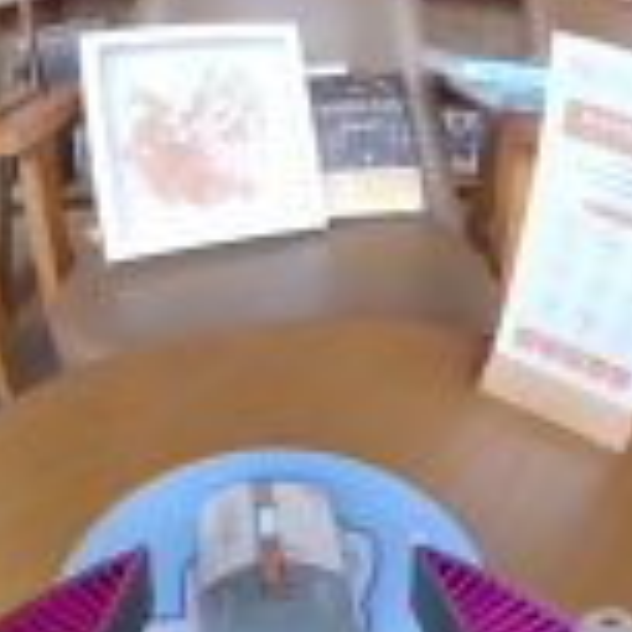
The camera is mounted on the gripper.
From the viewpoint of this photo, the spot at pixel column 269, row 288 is 58.8 cm away.
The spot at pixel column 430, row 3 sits 169.4 cm from the camera.
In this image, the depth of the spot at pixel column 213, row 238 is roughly 65.7 cm.
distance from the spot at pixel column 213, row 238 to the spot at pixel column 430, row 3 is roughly 156.7 cm
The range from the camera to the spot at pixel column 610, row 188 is 24.2 cm.
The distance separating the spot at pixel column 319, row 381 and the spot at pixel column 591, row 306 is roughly 17.1 cm.
